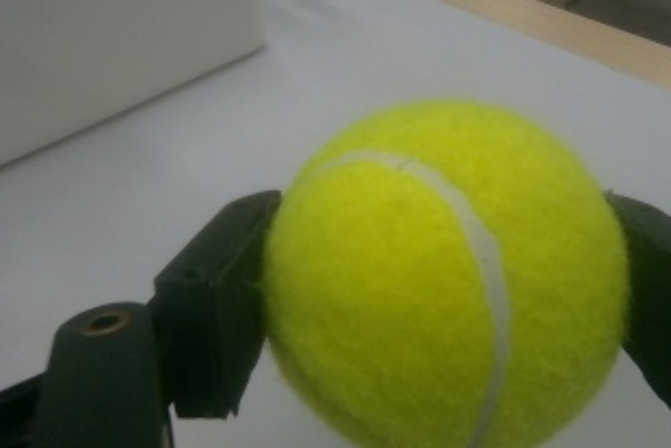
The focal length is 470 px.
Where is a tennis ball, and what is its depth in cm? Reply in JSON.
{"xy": [446, 280], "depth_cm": 6.6}
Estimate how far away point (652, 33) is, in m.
1.673
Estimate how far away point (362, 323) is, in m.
0.068
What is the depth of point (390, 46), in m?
0.347
